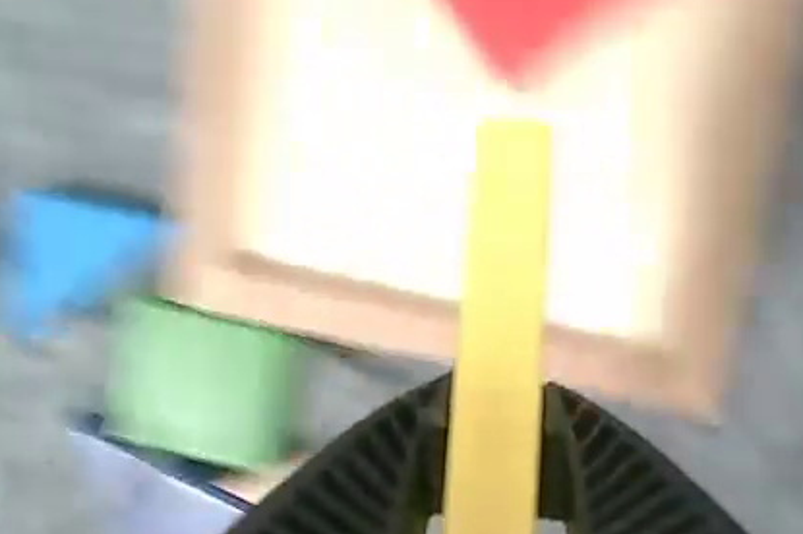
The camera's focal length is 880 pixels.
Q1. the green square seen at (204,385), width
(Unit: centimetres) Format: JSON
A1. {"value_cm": 4.3}

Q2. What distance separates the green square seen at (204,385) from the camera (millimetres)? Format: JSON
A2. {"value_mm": 209}

